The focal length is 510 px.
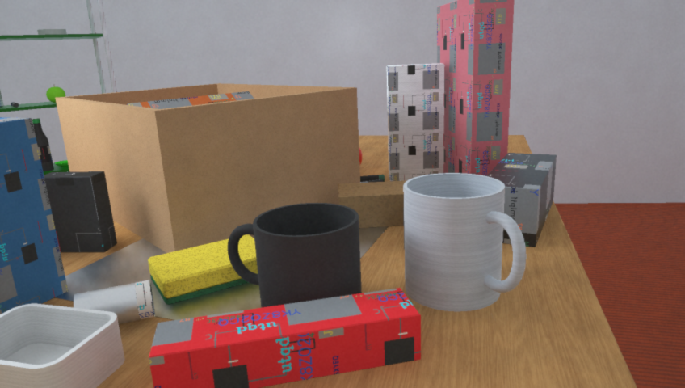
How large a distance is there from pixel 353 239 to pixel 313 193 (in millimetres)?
297

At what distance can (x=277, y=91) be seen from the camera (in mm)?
863

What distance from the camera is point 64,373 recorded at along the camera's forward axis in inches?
13.20

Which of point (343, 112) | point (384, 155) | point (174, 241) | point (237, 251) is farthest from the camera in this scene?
point (384, 155)

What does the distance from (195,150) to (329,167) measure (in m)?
0.209

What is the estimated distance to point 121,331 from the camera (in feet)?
1.436

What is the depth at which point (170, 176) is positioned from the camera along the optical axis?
56.7 centimetres

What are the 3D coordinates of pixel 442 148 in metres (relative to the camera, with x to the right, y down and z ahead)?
(0.170, -0.078, 0.864)

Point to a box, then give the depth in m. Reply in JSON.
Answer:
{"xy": [527, 191], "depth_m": 0.559}

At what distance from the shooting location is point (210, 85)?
999mm

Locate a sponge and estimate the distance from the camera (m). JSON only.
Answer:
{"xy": [199, 270], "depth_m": 0.492}

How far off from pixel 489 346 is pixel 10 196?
1.418 feet

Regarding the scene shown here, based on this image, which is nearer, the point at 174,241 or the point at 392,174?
the point at 174,241

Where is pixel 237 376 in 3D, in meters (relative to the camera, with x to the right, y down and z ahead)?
(-0.072, 0.125, 0.348)

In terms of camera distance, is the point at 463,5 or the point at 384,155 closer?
the point at 463,5

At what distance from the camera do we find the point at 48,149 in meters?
2.265

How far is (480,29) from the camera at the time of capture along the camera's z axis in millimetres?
715

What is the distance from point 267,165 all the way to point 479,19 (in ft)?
1.179

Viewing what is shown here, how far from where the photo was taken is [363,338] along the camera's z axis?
0.362 meters
